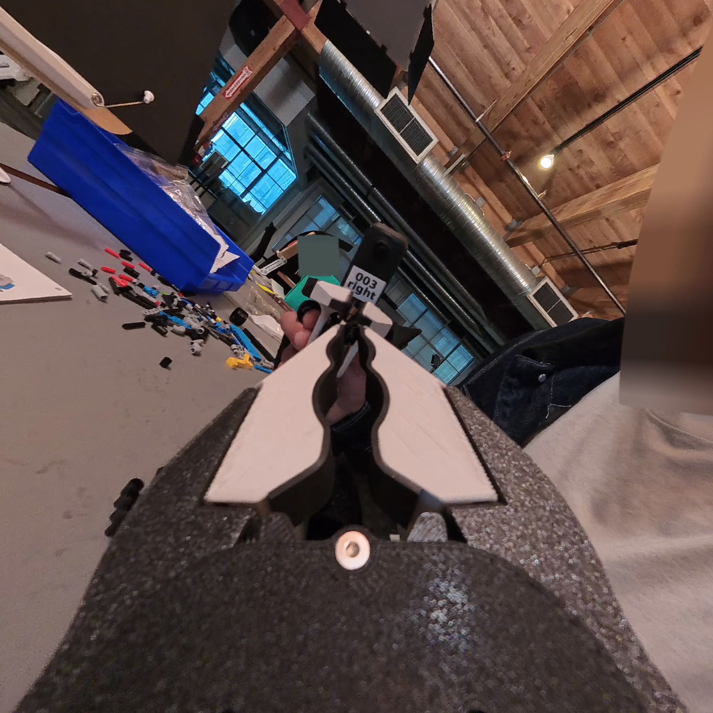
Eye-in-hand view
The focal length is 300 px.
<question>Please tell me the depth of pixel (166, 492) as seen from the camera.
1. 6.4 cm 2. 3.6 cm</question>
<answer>1</answer>
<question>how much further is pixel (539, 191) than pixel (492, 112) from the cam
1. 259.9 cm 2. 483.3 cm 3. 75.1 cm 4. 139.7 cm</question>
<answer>3</answer>
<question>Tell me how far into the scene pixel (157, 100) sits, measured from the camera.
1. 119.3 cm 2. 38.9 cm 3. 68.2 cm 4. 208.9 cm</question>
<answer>2</answer>
